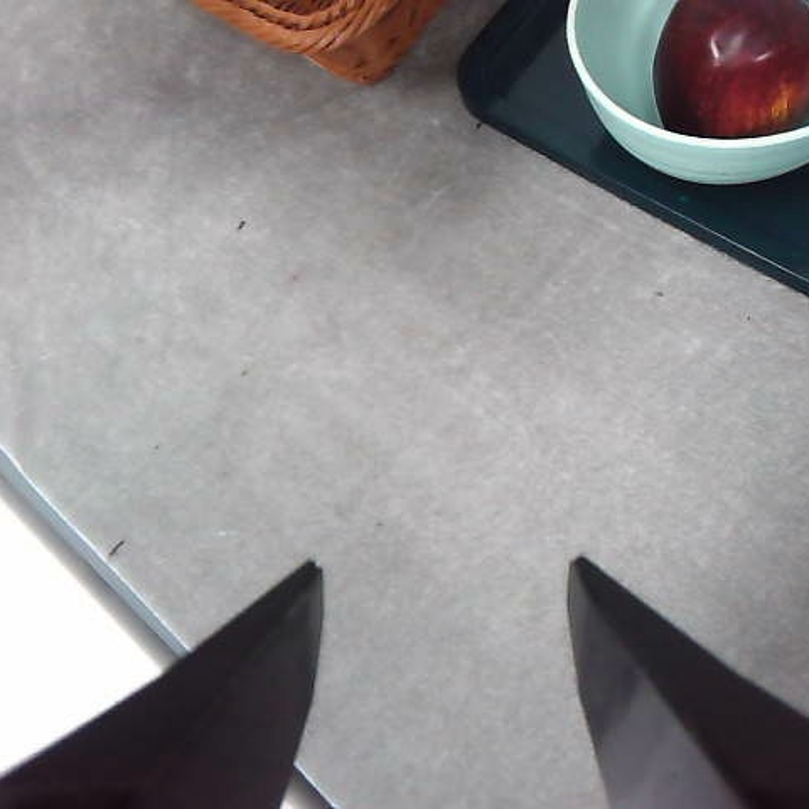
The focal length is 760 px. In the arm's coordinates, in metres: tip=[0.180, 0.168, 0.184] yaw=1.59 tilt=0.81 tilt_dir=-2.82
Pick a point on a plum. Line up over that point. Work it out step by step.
Plum: pixel (740, 64)
Going straight down, the gripper lands at: (575, 660)
Offset right in the picture: about 0.076 m
Offset up in the picture: about 0.192 m
Picture right, in the arm's axes = (cos(yaw), sin(yaw)) = (cos(1.59), sin(1.59)) = (-0.019, 1.000)
Picture up, in the arm's axes = (-sin(yaw), cos(yaw)) = (-1.000, -0.019)
Move = offset right * picture right + offset up * picture up = 0.076 * (-0.019, 1.000) + 0.192 * (-1.000, -0.019) = (-0.193, 0.072) m
Goal = tip + move = (0.180, 0.168) + (-0.193, 0.072) = (-0.013, 0.240) m
Distance to move = sqrt((-0.193)^2 + 0.072^2) = 0.206 m
Lined up already (within 0.02 m)? 0.206 >= 0.02, so no
